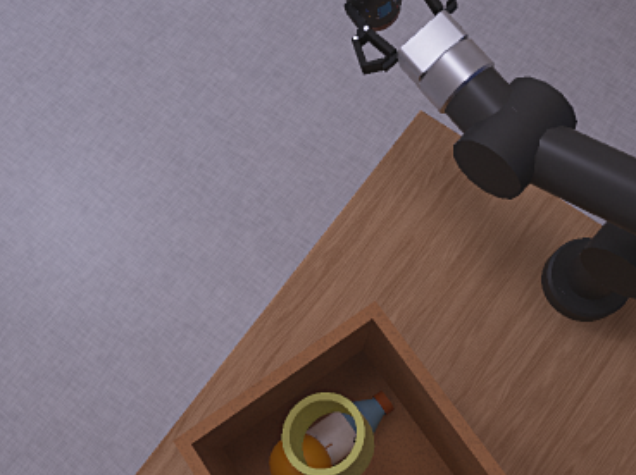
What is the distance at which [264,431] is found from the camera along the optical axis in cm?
89.4

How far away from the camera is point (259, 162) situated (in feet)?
5.537

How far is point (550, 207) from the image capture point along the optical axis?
3.256 feet

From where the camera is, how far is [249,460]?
2.894 ft

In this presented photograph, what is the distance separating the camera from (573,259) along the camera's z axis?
0.932m

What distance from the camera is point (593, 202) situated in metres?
0.681

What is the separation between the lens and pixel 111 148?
5.597 feet

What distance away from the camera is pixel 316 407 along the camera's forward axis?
75.0 cm
